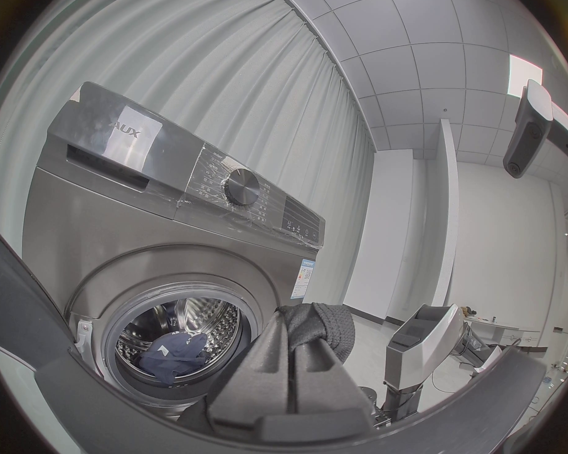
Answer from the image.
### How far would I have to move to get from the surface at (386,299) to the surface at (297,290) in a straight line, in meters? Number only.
2.086

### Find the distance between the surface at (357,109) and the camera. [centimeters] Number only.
184.9

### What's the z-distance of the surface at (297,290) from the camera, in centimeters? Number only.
42.6

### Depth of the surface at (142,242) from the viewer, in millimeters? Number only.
169

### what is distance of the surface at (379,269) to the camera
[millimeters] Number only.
1969

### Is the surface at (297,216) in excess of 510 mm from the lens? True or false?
False

